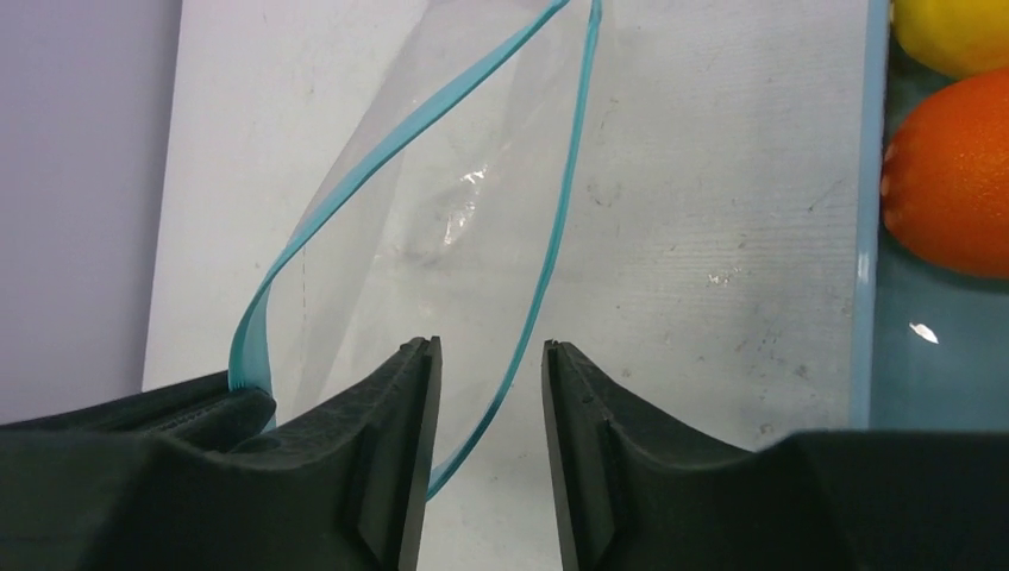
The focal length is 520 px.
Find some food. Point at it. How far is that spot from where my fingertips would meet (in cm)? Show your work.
Where the fingertips would meet: at (490, 348), depth ≈ 14.9 cm
Food: at (944, 187), depth ≈ 18.1 cm
Forward = object depth − fingertip depth = 18.1 − 14.9 = 3.2 cm
Right of the fingertips ≈ 16.0 cm
Down from the fingertips ≈ -5.3 cm
Total distance = √(forward² + right² + down²) = √(3.2² + 16.0² + (-5.3)²) = 17.2 cm
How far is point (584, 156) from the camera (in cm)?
33.2
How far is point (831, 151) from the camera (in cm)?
25.7
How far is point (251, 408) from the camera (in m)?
0.137
